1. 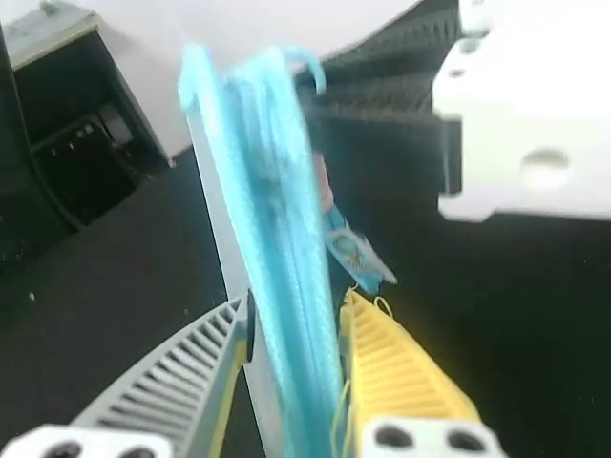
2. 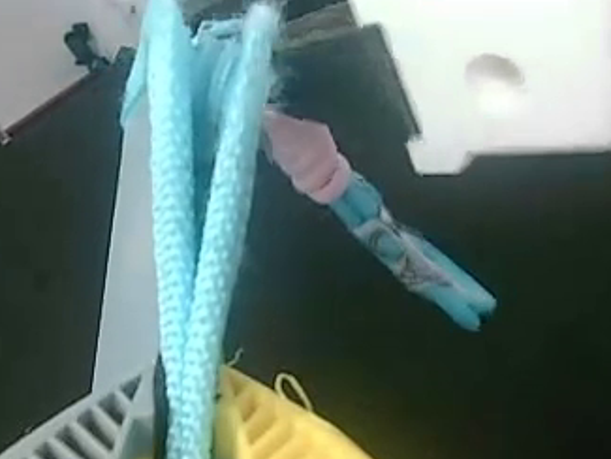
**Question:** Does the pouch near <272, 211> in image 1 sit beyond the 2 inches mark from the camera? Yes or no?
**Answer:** yes

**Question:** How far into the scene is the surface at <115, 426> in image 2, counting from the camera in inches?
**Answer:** 4.3

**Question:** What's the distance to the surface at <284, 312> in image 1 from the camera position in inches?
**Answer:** 4.5

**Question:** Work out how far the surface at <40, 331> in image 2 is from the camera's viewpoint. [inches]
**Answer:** 14.1

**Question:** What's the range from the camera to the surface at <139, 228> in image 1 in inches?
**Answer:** 19.9

